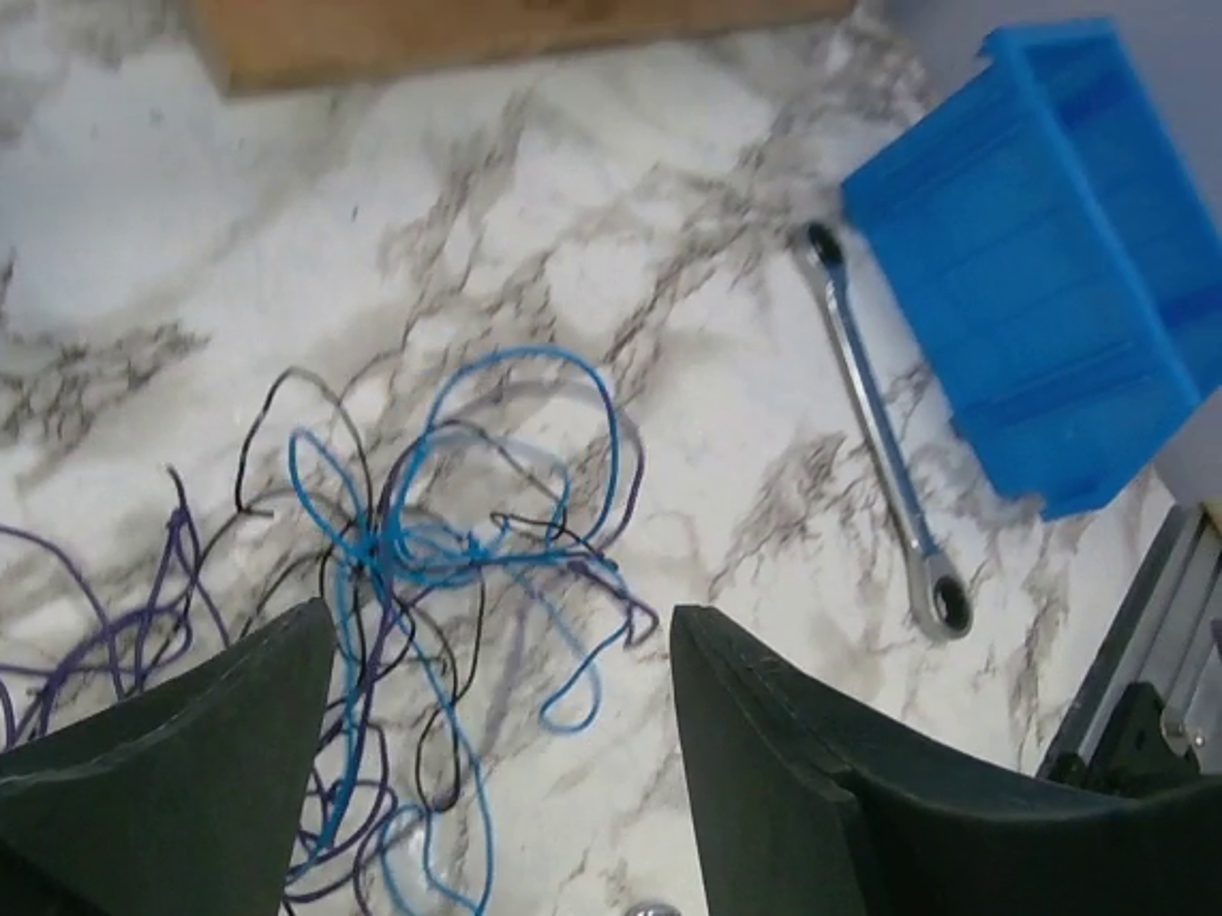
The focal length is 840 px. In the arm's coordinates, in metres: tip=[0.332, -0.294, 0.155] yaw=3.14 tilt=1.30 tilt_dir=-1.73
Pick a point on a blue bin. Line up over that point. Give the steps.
Blue bin: pixel (1039, 230)
Going straight down, the gripper lands at: (307, 727)
Offset right in the image ≈ 0.311 m
Offset up in the image ≈ 0.250 m
Image right, in the arm's axes = (cos(yaw), sin(yaw)) = (cos(3.14), sin(3.14)) = (-1.000, 0.002)
Image up, in the arm's axes = (-sin(yaw), cos(yaw)) = (-0.002, -1.000)
Move = offset right × image right + offset up × image up = 0.311 × (-1.000, 0.002) + 0.250 × (-0.002, -1.000) = (-0.311, -0.249) m
Target = tip + move = (0.332, -0.294) + (-0.311, -0.249) = (0.021, -0.543) m
Length of the move = √((-0.311)² + (-0.249)²) = 0.398 m
Lined up before moving (within 0.02 m)? 0.398 ≥ 0.02, so no
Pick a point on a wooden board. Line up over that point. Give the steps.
Wooden board: pixel (264, 43)
Going straight down, the gripper lands at: (307, 727)
Offset right in the image ≈ -0.048 m
Offset up in the image ≈ 0.233 m
Image right, in the arm's axes = (cos(yaw), sin(yaw)) = (cos(3.14), sin(3.14)) = (-1.000, 0.002)
Image up, in the arm's axes = (-sin(yaw), cos(yaw)) = (-0.002, -1.000)
Move = offset right × image right + offset up × image up = -0.048 × (-1.000, 0.002) + 0.233 × (-0.002, -1.000) = (0.048, -0.233) m
Target = tip + move = (0.332, -0.294) + (0.048, -0.233) = (0.380, -0.527) m
Length of the move = √(0.048² + (-0.233)²) = 0.238 m
Lined up before moving (within 0.02 m)? 0.238 ≥ 0.02, so no
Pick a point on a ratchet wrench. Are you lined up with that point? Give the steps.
Ratchet wrench: pixel (938, 598)
Going straight down, the gripper lands at: (307, 727)
Offset right in the image ≈ 0.316 m
Offset up in the image ≈ 0.087 m
Image right, in the arm's axes = (cos(yaw), sin(yaw)) = (cos(3.14), sin(3.14)) = (-1.000, 0.002)
Image up, in the arm's axes = (-sin(yaw), cos(yaw)) = (-0.002, -1.000)
Move = offset right × image right + offset up × image up = 0.316 × (-1.000, 0.002) + 0.087 × (-0.002, -1.000) = (-0.316, -0.086) m
Target = tip + move = (0.332, -0.294) + (-0.316, -0.086) = (0.016, -0.380) m
Length of the move = √((-0.316)² + (-0.086)²) = 0.327 m
Lined up (within 0.02 m)? 0.327 ≥ 0.02, so no
